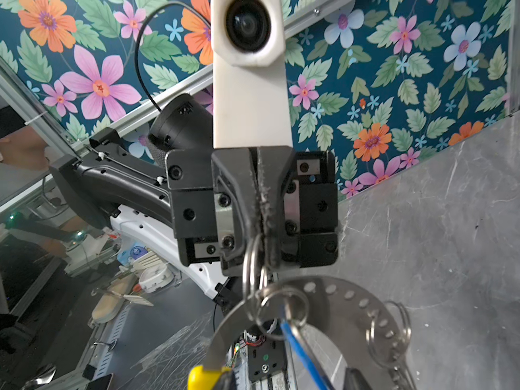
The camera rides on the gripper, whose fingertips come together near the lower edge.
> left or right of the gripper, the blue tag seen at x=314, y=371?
Right
